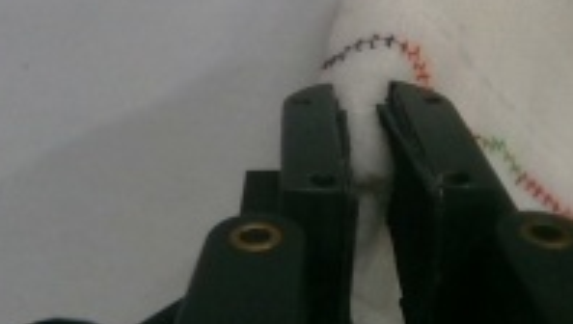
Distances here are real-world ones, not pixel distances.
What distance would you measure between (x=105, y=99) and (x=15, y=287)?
41 millimetres

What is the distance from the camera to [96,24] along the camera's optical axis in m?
0.140

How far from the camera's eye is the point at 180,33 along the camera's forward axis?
0.477ft

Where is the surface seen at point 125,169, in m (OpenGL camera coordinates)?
(-0.032, -0.001, -0.128)

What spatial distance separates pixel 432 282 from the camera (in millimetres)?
76

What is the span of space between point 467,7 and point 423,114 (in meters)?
0.058

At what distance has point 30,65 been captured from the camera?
132mm

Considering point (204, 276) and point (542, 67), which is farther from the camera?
point (542, 67)

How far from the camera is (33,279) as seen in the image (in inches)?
4.56

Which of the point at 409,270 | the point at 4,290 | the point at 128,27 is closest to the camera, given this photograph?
the point at 409,270

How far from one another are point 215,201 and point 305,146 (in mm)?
48

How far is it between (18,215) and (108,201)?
16 millimetres

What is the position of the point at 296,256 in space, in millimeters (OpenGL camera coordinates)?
(1, -10, -68)

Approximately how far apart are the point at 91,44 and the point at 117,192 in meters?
0.035

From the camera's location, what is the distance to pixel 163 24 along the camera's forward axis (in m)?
0.145

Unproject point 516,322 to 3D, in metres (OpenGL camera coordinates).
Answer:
(0.023, -0.016, -0.064)

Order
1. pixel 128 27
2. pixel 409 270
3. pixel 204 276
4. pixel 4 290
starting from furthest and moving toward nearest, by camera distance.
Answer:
pixel 128 27, pixel 4 290, pixel 409 270, pixel 204 276

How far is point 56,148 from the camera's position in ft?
0.414

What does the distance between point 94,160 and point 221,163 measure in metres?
0.026

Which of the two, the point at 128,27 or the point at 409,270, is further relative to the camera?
the point at 128,27

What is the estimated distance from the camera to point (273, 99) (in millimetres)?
144

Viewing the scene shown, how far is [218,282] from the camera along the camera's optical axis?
6.5 cm

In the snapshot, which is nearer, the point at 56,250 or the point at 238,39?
the point at 56,250
